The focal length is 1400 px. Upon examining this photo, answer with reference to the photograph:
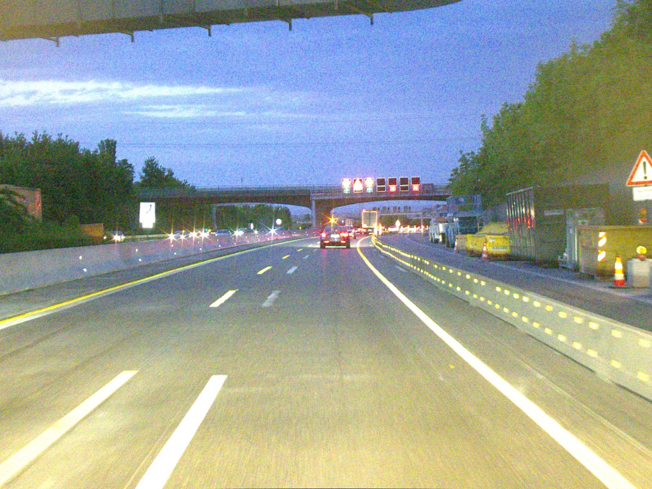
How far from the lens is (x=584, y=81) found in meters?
71.1

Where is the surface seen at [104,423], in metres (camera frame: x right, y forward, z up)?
(-1.67, 10.56, -1.34)

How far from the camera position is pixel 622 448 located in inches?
369

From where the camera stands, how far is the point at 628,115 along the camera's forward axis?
56.1 m

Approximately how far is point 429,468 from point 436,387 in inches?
170

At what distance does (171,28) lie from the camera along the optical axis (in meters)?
25.4

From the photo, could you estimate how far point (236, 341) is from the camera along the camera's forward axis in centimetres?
1783

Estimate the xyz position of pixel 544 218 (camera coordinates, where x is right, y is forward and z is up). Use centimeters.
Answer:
(730, 4666, 86)

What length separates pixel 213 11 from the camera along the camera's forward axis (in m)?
23.5

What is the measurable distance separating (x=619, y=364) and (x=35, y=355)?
6667 mm

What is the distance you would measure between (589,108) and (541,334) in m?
53.4

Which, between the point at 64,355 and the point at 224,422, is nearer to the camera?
the point at 224,422

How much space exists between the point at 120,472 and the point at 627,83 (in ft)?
164

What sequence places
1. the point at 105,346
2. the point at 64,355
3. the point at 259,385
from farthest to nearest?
the point at 105,346 → the point at 64,355 → the point at 259,385

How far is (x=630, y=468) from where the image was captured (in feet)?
28.5

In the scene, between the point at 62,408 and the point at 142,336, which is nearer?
the point at 62,408

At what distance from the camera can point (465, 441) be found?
977 centimetres

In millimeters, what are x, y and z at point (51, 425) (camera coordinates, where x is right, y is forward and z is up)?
(-2057, 10482, -1347)

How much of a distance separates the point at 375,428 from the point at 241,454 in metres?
1.57

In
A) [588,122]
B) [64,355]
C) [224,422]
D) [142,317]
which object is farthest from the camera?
[588,122]

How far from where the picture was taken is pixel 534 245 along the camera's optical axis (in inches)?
1930

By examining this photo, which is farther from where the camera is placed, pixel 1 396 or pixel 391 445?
pixel 1 396

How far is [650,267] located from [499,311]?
929cm
